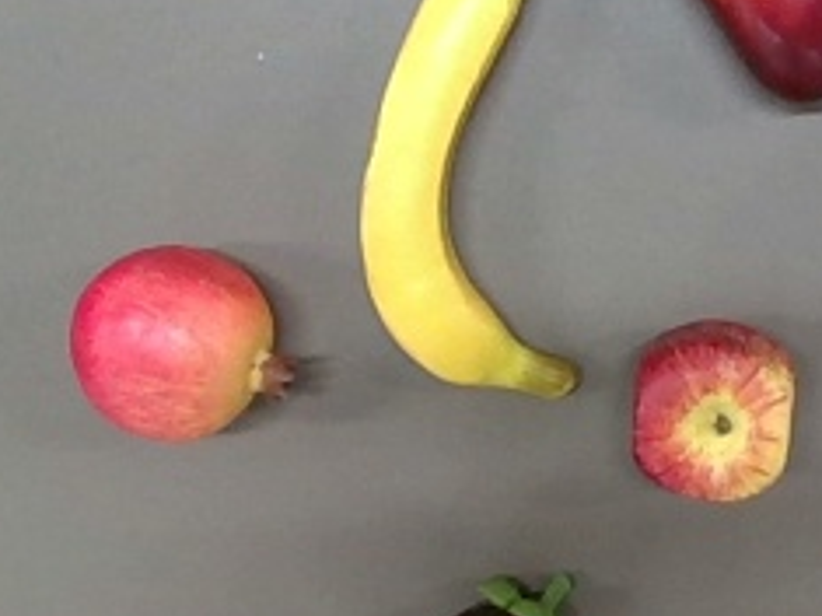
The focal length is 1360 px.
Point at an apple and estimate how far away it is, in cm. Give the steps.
Location: (711, 442)
Endpoints: (713, 320), (713, 498)
Apparent size = 498 - 320 = 178 px
True size ≈ 6.7 cm
Depth = focal length × true size / apparent size = 1360 × 6.7 / 178 = 51.2 cm
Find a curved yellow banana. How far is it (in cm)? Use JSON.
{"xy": [431, 302], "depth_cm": 53.6}
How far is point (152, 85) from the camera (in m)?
0.561
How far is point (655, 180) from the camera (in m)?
0.555
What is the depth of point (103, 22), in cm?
55.7
